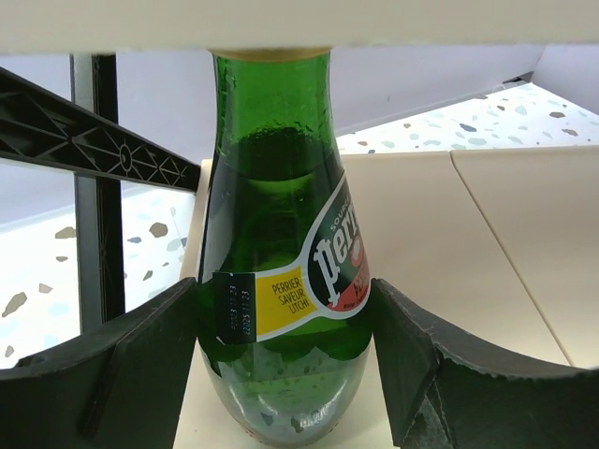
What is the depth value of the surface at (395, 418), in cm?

11.1 centimetres

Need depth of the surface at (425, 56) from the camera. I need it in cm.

43.2 centimetres

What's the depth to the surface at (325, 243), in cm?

9.5 centimetres

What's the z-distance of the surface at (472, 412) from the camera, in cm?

6.2 centimetres

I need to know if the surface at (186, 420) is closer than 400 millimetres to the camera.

Yes

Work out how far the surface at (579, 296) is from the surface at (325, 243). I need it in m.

0.224 metres

